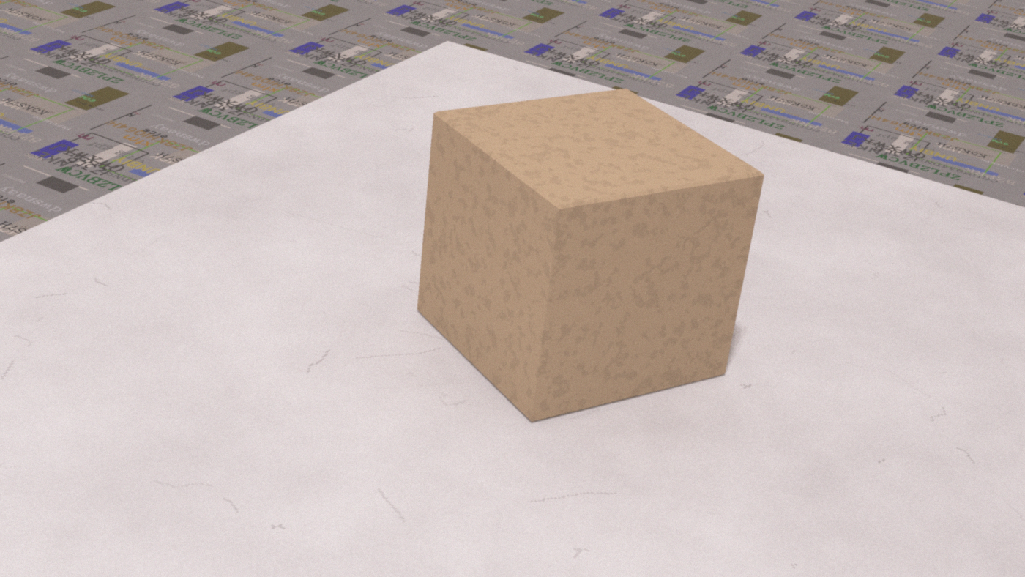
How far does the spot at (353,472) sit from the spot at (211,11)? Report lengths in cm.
They're about 280.8 cm apart.
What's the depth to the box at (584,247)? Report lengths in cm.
It's about 37.5 cm away.
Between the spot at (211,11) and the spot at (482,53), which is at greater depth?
The spot at (211,11) is the farther one.
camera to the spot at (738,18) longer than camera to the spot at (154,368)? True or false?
true
